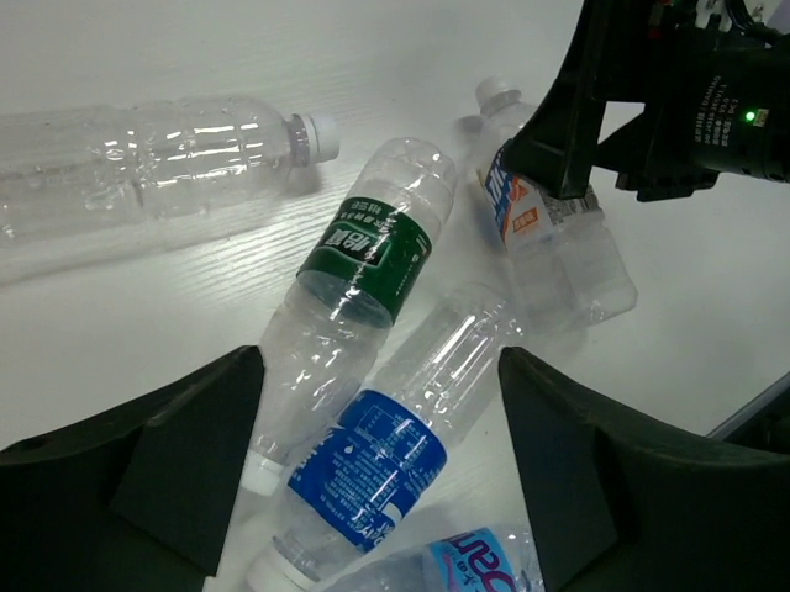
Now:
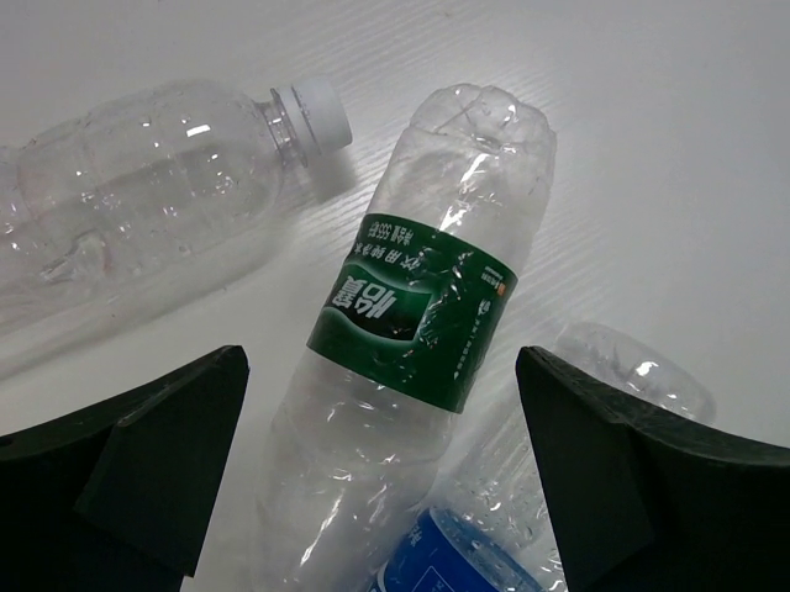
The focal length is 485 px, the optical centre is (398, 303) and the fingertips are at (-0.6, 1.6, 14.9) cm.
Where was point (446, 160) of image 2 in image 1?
[400, 174]
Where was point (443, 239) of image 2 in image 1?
[398, 214]
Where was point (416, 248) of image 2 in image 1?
[383, 216]
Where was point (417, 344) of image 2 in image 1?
[380, 268]
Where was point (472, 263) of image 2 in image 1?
[412, 230]
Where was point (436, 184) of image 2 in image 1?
[394, 186]
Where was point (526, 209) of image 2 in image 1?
[441, 209]
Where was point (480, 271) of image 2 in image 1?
[416, 237]
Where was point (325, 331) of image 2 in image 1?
[320, 258]
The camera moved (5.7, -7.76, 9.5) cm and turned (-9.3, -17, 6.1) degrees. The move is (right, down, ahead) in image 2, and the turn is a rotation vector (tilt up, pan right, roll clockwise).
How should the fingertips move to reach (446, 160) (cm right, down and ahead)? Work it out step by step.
Match in image 1: (400, 174)
Lens distortion: small
With the camera's turn undone = (400, 174) rotated by (9.3, 17, -6.1) degrees = (533, 69)
Parallax in y = 69 - 160 = -91 px
Pixels from centre = 69 - 303 = -234 px
Depth = (focal length × move down - pixels from centre × move ahead) / parallax = (485 × (-7.76) - (-234) × 9.5) / (-91) = (-3763.6 - (-2223)) / (-91) = -1540.6 / (-91) = 16.9 cm
Right of the camera = (x - centre x) × depth / focal length = (446 - 398) × 16.9 / 485 = 1.7 cm
Down from the camera = (y - centre y) × depth / focal length = (160 - 303) × 16.9 / 485 = -5.0 cm
Offset = (right, down, depth) - fingertips = (1.7, -5.0, 16.9) - (-0.6, 1.6, 14.9) = (2.3, -6.6, 2.0) cm
Between the fingers? no
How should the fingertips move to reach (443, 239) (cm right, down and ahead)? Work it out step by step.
Match in image 1: (398, 214)
Lens distortion: small
With the camera's turn undone = (398, 214) rotated by (9.3, 17, -6.1) degrees = (535, 115)
Parallax in y = 115 - 239 = -124 px
Pixels from centre = 115 - 303 = -188 px
Depth = (focal length × move down - pixels from centre × move ahead) / parallax = (485 × (-7.76) - (-188) × 9.5) / (-124) = (-3763.6 - (-1786)) / (-124) = -1977.6 / (-124) = 15.9 cm
Right of the camera = (x - centre x) × depth / focal length = (443 - 398) × 15.9 / 485 = 1.5 cm
Down from the camera = (y - centre y) × depth / focal length = (239 - 303) × 15.9 / 485 = -2.1 cm
Offset = (right, down, depth) - fingertips = (1.5, -2.1, 15.9) - (-0.6, 1.6, 14.9) = (2.1, -3.7, 1.0) cm
Between the fingers? no
